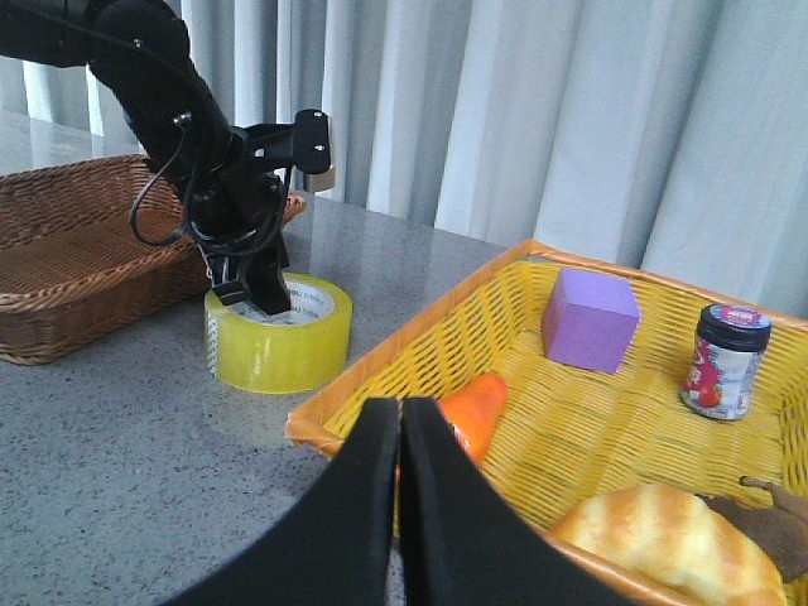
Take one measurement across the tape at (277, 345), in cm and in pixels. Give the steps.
True size ~ 10.6 cm
Edge pixels: (205, 333), (350, 333)
Size in pixels = 350 - 205 = 145 px
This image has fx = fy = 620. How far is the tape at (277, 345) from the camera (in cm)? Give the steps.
Distance from the camera = focal length * true size / size in pixels = 620 * 10.6 / 145 = 45.3 cm
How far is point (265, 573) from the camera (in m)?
0.062
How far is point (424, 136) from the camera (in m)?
0.823
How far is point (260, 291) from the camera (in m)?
0.457
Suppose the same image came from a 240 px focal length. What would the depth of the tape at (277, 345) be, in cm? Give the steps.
Distance from the camera = focal length * true size / size in pixels = 240 * 10.6 / 145 = 17.5 cm
